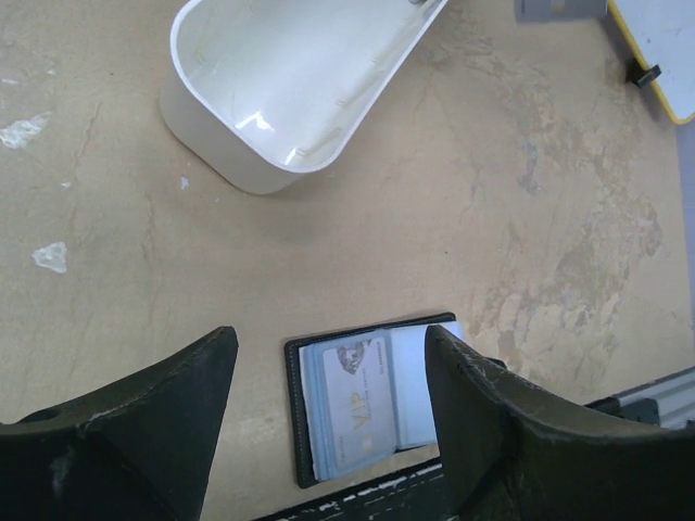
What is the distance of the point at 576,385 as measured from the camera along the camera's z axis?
18.26 inches

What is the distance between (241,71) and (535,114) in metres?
0.323

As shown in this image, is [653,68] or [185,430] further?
[653,68]

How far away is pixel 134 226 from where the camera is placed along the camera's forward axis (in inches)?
10.04

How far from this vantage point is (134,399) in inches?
3.20

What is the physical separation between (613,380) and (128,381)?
1.827ft

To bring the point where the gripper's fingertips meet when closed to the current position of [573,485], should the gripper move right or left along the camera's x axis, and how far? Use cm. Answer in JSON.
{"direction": "right", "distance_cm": 3.6}

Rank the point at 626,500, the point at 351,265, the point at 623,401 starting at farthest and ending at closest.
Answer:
the point at 623,401 → the point at 351,265 → the point at 626,500

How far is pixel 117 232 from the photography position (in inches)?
9.84

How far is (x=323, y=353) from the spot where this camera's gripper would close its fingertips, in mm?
156

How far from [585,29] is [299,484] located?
1.950ft

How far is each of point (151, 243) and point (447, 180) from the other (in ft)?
0.834

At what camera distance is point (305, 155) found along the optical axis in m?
0.312

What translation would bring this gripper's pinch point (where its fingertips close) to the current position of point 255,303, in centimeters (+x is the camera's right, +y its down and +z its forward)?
(-5.9, 0.2, 14.1)

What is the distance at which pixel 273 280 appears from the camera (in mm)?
297

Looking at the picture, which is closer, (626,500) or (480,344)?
(626,500)

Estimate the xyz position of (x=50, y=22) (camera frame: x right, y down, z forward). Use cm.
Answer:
(-17.3, -13.9, 24.0)

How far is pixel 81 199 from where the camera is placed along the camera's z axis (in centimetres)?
24.2

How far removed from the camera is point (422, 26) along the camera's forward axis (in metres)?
0.281

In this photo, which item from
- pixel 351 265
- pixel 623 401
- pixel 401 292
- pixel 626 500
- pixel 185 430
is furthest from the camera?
pixel 623 401

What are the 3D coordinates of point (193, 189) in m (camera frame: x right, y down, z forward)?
(-0.103, -0.049, 0.274)

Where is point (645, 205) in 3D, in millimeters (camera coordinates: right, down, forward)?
(395, -79, 564)

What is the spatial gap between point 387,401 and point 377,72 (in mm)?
257

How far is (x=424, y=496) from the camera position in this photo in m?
0.347

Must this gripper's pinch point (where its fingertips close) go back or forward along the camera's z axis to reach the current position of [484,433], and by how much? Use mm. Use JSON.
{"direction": "back", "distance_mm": 65}

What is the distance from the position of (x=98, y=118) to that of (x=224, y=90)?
0.266 feet

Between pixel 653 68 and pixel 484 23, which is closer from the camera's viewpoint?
pixel 484 23
